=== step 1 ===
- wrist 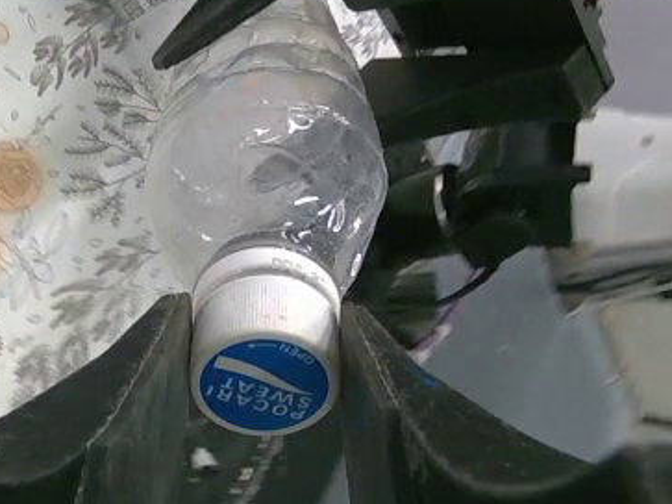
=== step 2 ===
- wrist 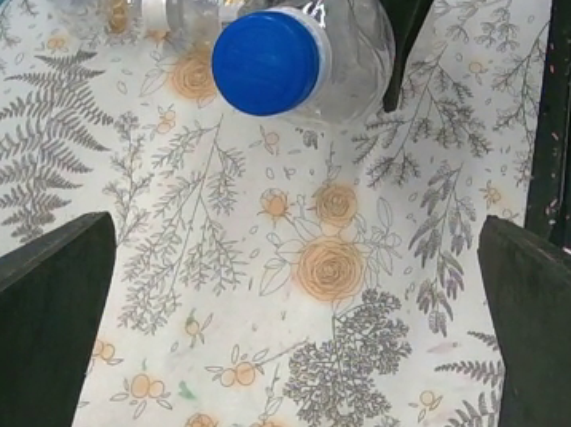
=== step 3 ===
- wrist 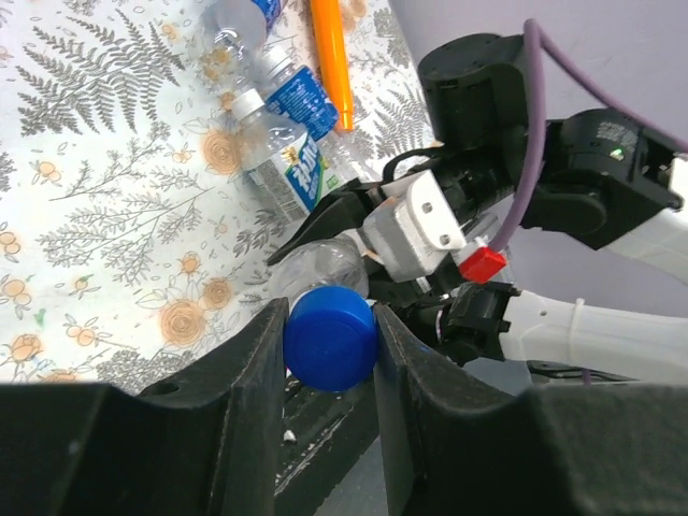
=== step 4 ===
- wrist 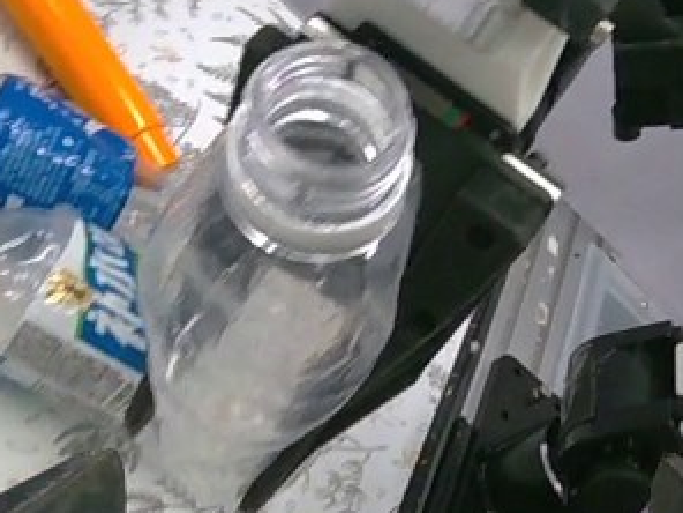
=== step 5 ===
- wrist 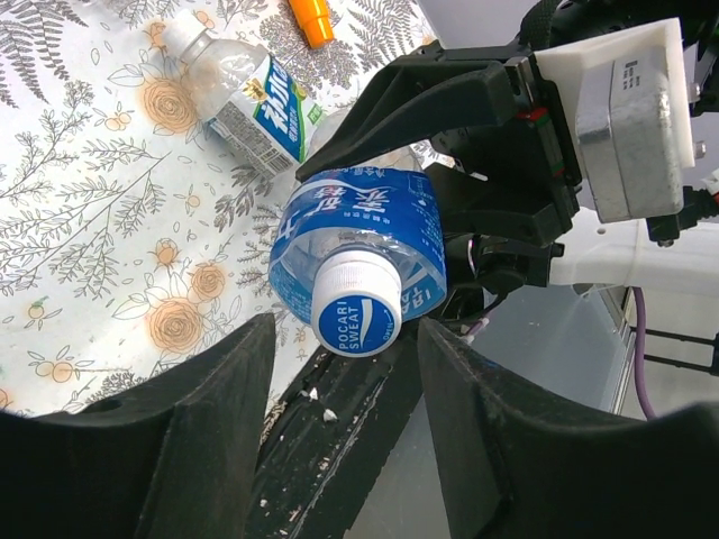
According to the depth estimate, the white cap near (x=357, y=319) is 5.5 inches from the camera.
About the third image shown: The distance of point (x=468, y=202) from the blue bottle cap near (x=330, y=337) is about 8.4 inches.
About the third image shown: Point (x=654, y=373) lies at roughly 14.5 inches from the camera.
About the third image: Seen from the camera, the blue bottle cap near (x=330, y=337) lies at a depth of 4.9 inches.
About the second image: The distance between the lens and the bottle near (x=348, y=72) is 8.1 inches.
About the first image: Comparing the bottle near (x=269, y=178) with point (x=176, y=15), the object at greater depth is point (x=176, y=15).
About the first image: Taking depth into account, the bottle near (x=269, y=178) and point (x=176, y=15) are 7.6 inches apart.
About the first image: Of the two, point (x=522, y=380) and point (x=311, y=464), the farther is point (x=522, y=380).
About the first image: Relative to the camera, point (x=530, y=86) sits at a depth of 9.1 inches.
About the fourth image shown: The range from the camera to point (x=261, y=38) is 9.0 inches.
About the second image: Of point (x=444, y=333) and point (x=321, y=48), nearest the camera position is point (x=321, y=48).
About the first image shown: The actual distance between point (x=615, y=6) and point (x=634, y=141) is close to 12.2 inches.
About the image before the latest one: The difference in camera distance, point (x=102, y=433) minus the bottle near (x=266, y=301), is 9.0 inches.
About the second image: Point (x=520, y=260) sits 4.9 inches from the camera.
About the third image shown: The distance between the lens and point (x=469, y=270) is 8.6 inches.
